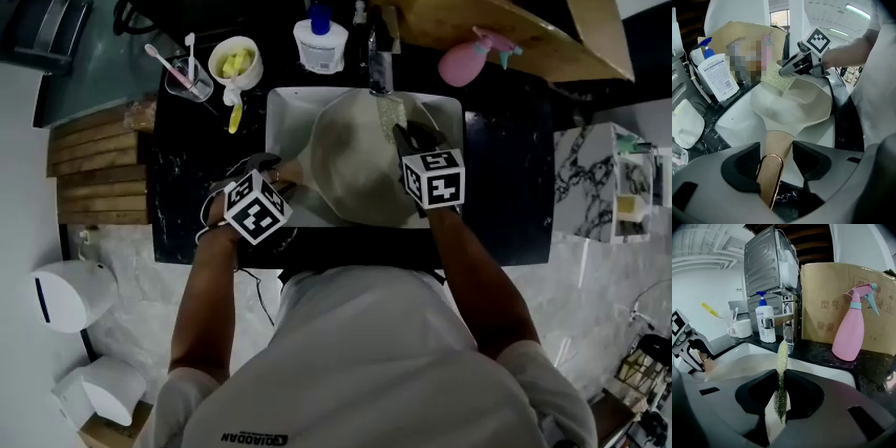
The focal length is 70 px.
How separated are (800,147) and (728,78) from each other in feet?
0.85

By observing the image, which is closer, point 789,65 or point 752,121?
point 789,65

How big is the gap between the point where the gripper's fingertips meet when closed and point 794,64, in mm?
213

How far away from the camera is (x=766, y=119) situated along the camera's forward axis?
0.491ft

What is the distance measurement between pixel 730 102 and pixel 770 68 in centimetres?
18.2

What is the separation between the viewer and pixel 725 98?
0.572ft

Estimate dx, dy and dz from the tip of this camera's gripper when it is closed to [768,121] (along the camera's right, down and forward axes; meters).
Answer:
(-0.028, -0.030, 0.036)

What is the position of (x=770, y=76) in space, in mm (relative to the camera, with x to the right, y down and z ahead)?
(-47, -136, 230)

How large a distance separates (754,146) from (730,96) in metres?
0.22

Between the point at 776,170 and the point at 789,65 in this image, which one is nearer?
the point at 776,170

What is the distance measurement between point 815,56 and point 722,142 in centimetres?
31.9

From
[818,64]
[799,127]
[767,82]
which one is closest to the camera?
[799,127]

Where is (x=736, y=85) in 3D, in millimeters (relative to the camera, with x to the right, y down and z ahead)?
(-172, -96, 194)

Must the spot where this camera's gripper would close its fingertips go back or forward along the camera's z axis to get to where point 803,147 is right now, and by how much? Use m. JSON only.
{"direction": "back", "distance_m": 0.041}

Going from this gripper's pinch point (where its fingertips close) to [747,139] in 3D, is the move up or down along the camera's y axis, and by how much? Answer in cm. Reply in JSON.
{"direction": "down", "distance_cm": 3.1}

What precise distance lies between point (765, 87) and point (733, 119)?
0.592ft

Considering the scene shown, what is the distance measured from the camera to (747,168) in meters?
0.05

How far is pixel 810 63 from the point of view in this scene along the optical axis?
0.17 m

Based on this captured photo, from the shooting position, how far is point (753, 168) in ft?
0.20

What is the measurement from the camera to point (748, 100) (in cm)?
22.7

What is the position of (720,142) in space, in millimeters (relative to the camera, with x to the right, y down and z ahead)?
(-140, 70, 102)

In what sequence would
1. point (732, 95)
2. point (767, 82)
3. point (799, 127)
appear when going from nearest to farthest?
point (799, 127), point (732, 95), point (767, 82)

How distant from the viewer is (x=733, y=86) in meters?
0.18

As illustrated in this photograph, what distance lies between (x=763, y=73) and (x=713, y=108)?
0.22 meters

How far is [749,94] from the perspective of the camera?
23.1cm

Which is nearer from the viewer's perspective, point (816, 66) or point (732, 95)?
point (816, 66)

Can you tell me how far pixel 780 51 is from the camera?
0.49m
